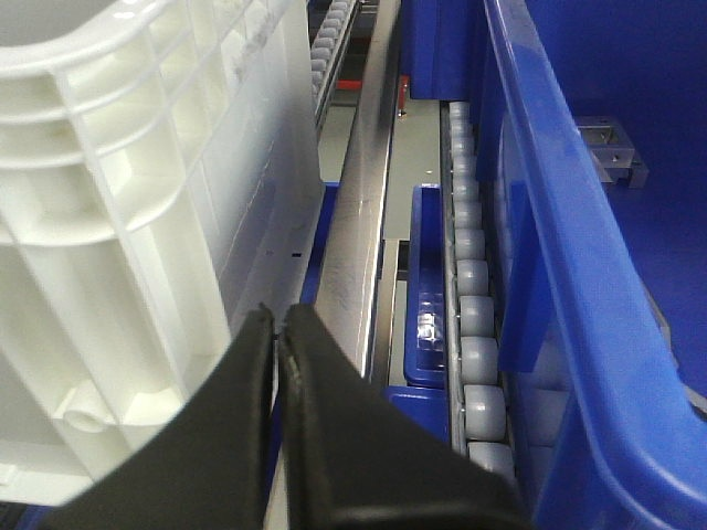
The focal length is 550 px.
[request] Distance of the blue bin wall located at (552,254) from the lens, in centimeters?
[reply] Around 15.2cm
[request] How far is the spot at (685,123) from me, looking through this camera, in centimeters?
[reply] Around 48.8cm
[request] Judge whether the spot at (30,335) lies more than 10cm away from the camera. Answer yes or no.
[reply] Yes
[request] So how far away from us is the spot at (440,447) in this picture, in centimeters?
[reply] Around 6.6cm
